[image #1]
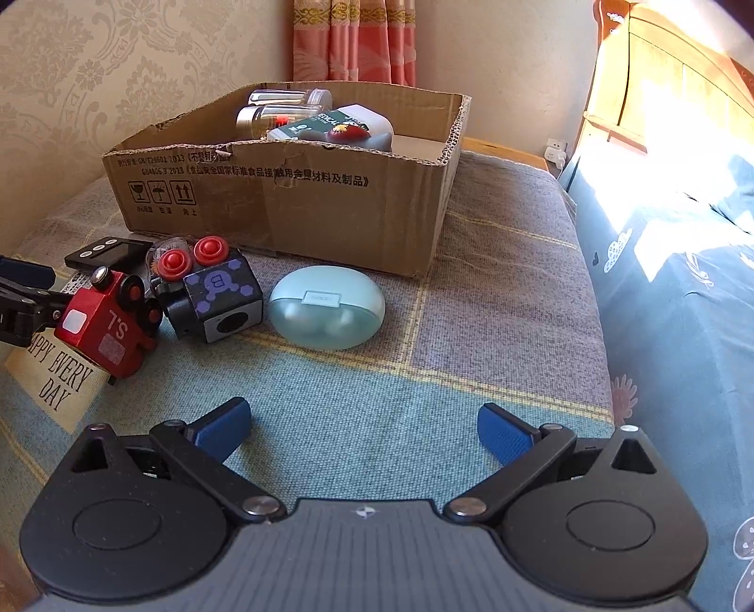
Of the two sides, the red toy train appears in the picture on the left.
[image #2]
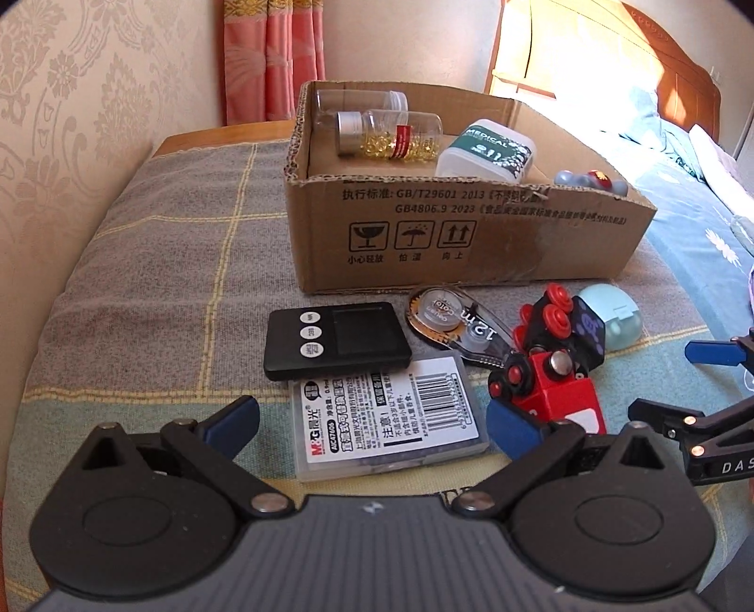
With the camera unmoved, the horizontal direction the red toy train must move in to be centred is left.
